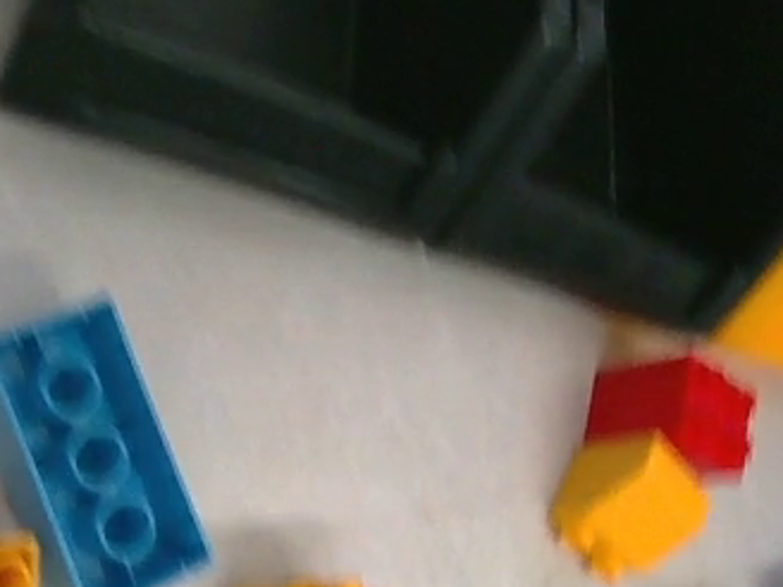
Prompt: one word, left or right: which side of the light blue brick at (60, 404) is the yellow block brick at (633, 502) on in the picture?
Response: right

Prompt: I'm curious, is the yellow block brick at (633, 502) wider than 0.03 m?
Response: yes

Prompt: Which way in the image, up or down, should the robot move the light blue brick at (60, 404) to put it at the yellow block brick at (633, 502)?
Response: down

